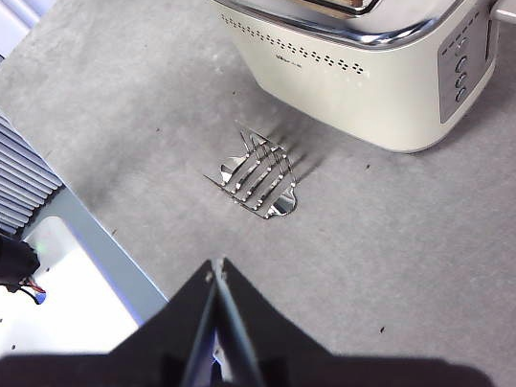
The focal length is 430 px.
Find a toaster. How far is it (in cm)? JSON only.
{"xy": [389, 66], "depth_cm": 31.8}
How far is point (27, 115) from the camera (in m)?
0.768
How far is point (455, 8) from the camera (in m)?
0.294
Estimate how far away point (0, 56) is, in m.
1.368
